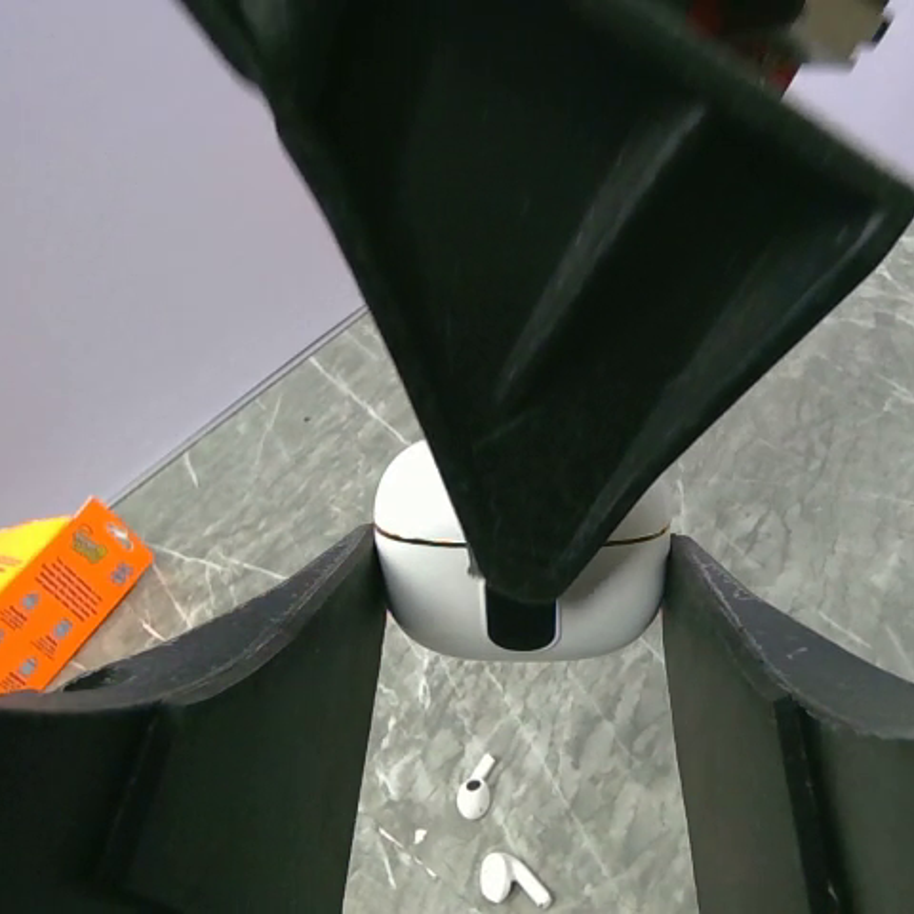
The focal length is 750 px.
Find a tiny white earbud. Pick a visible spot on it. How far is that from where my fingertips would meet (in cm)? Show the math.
Where the fingertips would meet: pixel (531, 550), depth ≈ 14.9 cm
Tiny white earbud: pixel (476, 791), depth ≈ 33.6 cm
Ahead = object depth − fingertip depth = 33.6 − 14.9 = 18.7 cm
Right of the fingertips ≈ -3.2 cm
Down from the fingertips ≈ 13.1 cm
Total distance = √(ahead² + right² + down²) = √(18.7² + (-3.2)² + 13.1²) = 23.1 cm
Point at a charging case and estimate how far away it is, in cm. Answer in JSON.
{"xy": [442, 600], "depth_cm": 13.1}
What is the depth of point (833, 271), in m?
0.080
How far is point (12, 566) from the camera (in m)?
0.471
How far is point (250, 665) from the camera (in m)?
0.082
